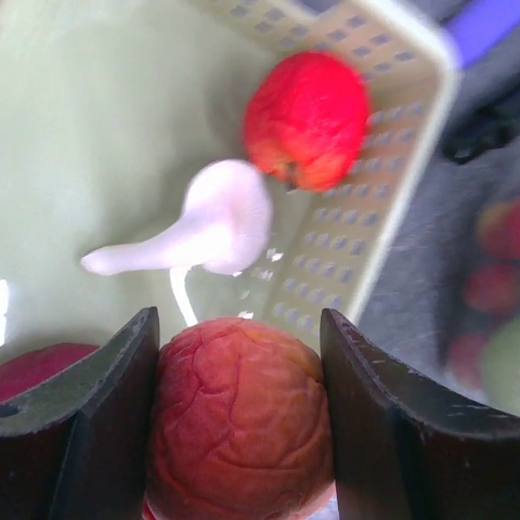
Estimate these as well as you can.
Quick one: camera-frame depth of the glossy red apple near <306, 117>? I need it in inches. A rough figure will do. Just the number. 9
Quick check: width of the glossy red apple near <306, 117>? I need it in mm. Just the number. 59
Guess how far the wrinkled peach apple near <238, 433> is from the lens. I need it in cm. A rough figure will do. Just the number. 10
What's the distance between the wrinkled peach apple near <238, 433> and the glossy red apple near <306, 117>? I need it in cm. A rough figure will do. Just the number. 16
